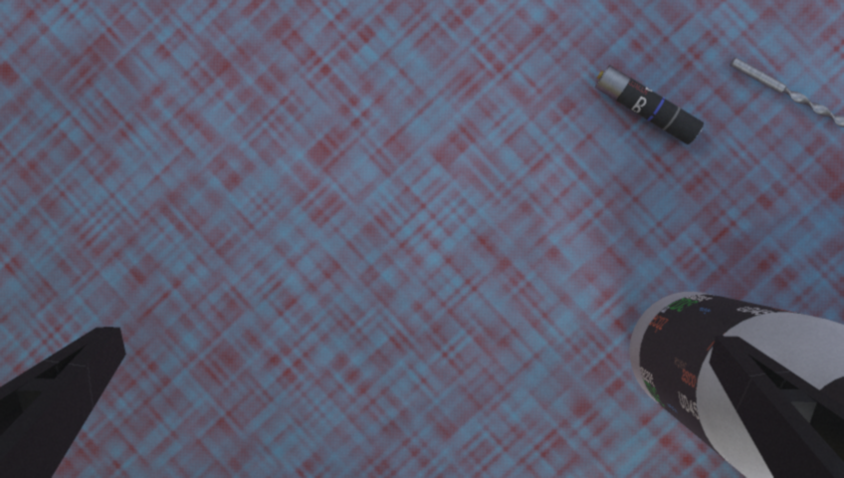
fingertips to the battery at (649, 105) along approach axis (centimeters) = 15.4
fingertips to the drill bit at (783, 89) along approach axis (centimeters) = 16.0
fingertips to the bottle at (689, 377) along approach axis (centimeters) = 5.9
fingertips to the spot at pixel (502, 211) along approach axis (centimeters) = 14.8
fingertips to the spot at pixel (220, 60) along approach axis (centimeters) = 18.3
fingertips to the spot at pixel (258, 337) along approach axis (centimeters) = 13.0
